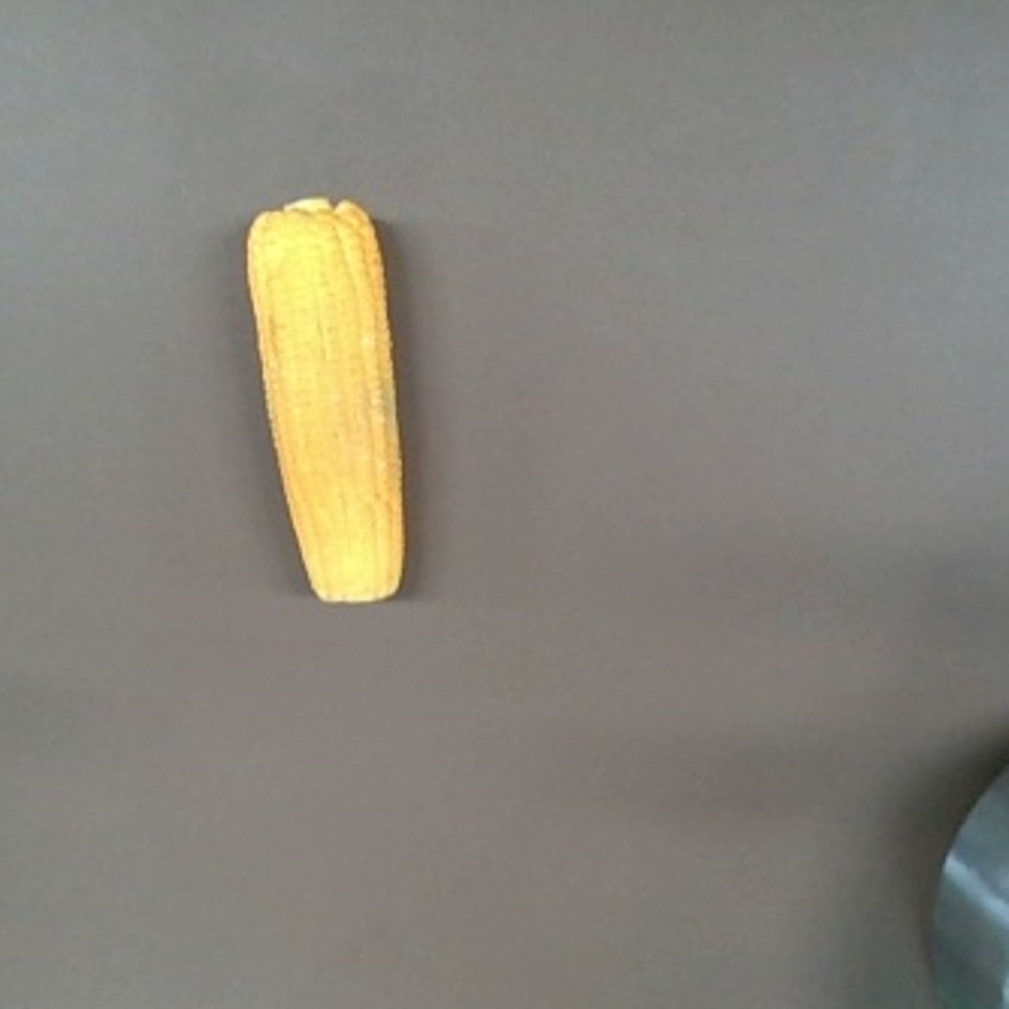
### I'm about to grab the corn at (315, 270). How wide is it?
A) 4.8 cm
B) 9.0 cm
A

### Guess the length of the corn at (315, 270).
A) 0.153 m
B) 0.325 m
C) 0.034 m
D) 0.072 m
A

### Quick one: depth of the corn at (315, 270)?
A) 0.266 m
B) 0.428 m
B

